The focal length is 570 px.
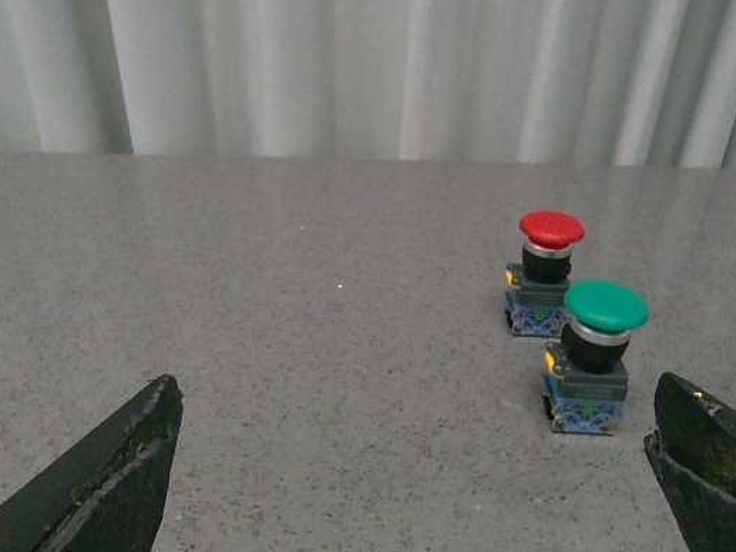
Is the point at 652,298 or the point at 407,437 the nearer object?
the point at 407,437

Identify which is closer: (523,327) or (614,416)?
(614,416)

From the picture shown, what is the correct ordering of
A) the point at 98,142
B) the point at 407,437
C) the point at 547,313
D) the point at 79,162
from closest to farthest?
the point at 407,437 < the point at 547,313 < the point at 79,162 < the point at 98,142

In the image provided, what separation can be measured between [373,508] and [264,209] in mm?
333

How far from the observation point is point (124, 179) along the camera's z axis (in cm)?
57.8

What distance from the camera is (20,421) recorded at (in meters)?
0.291

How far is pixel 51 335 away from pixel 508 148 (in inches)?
20.48

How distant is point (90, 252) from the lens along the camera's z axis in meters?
0.448

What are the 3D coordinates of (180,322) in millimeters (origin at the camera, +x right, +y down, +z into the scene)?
(-123, 30, 370)

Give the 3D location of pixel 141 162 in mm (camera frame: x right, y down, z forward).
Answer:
(-252, -126, 623)

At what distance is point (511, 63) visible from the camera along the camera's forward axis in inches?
24.52

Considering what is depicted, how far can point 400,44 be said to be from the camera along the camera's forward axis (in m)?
0.603

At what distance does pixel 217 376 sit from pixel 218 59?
17.03 inches

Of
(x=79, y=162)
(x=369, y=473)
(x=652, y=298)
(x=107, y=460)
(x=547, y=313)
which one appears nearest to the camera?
(x=107, y=460)

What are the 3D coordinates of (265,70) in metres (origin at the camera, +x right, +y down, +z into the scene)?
(-0.113, -0.226, 0.616)

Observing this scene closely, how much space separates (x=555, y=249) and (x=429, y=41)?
0.351 m

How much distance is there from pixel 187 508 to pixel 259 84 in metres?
0.496

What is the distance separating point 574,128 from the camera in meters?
0.660

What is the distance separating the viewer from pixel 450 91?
2.077 ft

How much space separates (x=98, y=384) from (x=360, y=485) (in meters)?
0.161

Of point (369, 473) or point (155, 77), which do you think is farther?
point (155, 77)

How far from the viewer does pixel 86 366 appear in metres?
0.330

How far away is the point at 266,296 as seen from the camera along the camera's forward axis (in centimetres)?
40.0
